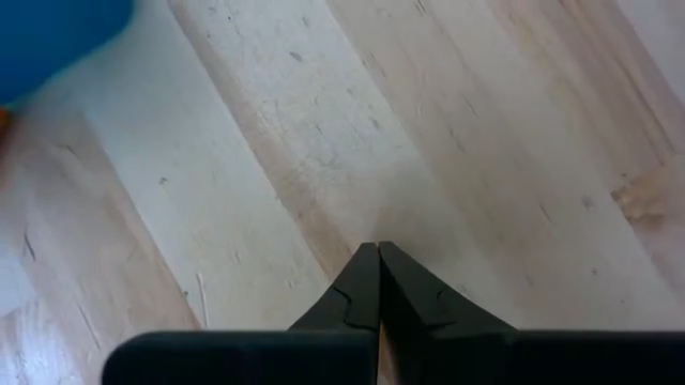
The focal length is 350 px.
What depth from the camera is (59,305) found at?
10.9 centimetres

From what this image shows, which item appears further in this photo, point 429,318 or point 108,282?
point 108,282

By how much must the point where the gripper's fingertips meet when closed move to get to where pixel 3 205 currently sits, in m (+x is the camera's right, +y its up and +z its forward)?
(-0.119, 0.016, 0.000)

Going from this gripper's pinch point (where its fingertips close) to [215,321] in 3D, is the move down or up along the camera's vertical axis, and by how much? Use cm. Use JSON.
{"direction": "down", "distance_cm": 2.0}

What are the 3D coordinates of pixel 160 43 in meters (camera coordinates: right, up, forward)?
(-0.058, 0.048, 0.108)

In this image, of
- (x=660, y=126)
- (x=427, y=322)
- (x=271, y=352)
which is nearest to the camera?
(x=271, y=352)

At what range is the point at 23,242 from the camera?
10.9 centimetres

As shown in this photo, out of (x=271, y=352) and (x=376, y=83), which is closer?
(x=271, y=352)

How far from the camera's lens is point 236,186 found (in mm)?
106

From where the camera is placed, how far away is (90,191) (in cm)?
10.9

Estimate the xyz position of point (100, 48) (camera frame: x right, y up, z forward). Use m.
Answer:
(-0.078, 0.047, 0.109)

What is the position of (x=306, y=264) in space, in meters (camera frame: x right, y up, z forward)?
(-0.012, -0.021, 0.105)

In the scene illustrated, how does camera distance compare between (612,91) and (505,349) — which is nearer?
(505,349)

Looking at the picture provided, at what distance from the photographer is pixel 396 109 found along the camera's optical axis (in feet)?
0.342

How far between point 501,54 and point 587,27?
1.03 inches

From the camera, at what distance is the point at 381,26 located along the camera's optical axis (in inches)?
4.11

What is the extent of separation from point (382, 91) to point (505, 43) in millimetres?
39

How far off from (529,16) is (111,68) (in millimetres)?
130

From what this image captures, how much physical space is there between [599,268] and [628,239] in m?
0.012

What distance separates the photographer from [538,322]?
4.02 inches

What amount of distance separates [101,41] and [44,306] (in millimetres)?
86

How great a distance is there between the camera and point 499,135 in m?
0.103

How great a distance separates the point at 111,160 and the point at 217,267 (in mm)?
48

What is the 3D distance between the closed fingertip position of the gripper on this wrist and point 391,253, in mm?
14

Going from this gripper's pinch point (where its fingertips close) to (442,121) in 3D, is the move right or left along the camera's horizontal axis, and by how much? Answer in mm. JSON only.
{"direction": "right", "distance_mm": 19}

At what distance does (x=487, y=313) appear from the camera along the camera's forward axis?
0.209ft

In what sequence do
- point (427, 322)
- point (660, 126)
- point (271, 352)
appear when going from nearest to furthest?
point (271, 352) < point (427, 322) < point (660, 126)
